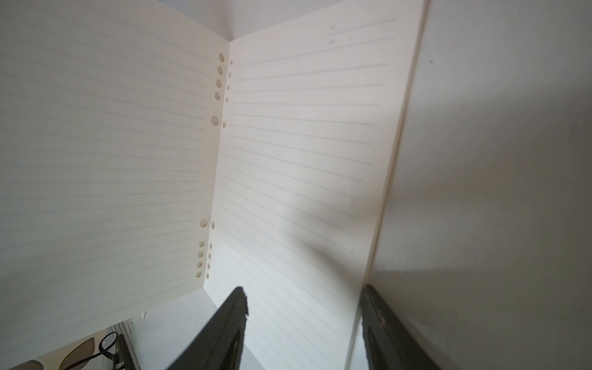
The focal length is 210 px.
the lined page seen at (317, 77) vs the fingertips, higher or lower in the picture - Higher.
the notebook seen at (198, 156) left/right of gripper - Left.
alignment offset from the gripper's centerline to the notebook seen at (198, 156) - 8.0 centimetres left and 3.2 centimetres up.
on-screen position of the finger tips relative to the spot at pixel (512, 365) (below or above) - Above.
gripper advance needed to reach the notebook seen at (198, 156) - 9.4 centimetres.
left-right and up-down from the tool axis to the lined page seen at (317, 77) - 1.0 centimetres right and 8.5 centimetres up.
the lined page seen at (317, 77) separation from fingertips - 10.4 centimetres.
